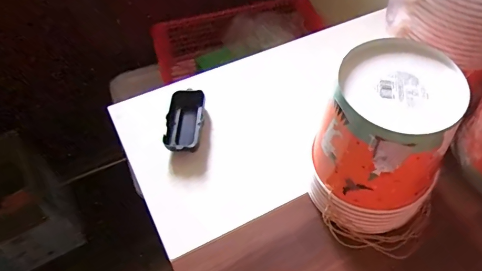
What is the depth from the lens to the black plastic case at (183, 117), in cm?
56.1
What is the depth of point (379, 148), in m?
0.383
